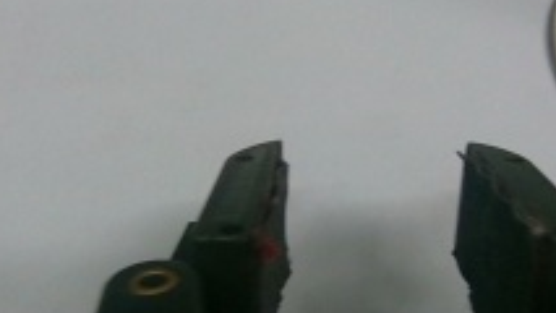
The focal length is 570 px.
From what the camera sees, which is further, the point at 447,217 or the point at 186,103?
the point at 186,103

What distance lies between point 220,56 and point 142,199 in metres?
0.053

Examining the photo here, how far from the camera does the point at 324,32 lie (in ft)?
0.573

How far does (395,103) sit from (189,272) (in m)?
0.101

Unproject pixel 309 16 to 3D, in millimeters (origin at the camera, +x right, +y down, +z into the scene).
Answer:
(10, -44, 180)

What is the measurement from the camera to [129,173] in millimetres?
143

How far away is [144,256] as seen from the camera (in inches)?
5.06

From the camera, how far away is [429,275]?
4.84 inches

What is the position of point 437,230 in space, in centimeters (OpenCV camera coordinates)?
(3.7, 1.7, 13.0)

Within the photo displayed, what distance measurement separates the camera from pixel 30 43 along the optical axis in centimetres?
17.5

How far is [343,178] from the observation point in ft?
0.461

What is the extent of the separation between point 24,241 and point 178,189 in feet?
0.118

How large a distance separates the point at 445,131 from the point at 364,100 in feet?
0.078

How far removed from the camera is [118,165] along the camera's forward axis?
0.145 metres

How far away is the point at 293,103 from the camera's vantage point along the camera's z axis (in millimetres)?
157

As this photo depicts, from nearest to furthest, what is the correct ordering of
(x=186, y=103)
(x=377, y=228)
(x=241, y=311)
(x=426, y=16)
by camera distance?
(x=241, y=311) < (x=377, y=228) < (x=186, y=103) < (x=426, y=16)

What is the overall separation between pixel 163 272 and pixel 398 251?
7.1 centimetres

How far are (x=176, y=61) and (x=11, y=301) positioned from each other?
3.09 inches

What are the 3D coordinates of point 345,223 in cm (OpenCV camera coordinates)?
(1.6, 1.6, 13.2)

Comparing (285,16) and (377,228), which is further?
(285,16)

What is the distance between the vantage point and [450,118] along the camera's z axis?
5.97 inches

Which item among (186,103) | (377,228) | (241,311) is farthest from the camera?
(186,103)

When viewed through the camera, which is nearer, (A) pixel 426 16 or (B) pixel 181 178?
(B) pixel 181 178
